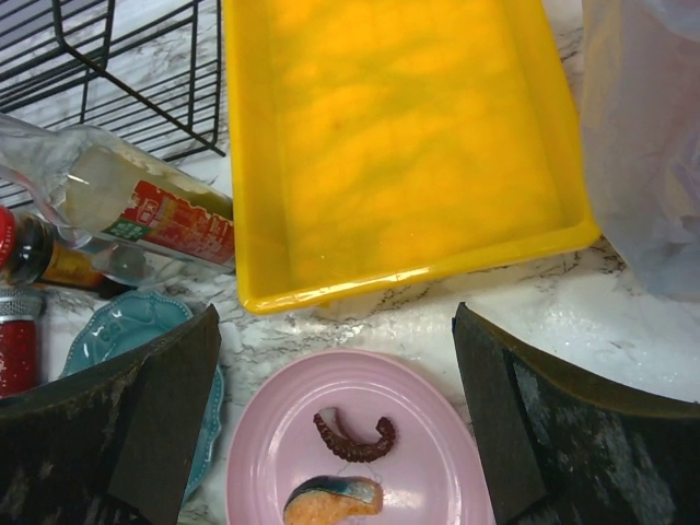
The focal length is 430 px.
greater camera distance (the point at (273,398), the point at (598,412)):
point at (273,398)
the point at (22,445) z-depth (m):
0.061
distance camera to the point at (566,249) (m):
0.246
depth of the point at (366,284) (m):
0.283
the point at (641,209) camera range (m):
0.205
est. distance the point at (366,284) to the point at (566,249) (m):
0.121
camera-to-point at (458,189) distance (m):
0.332
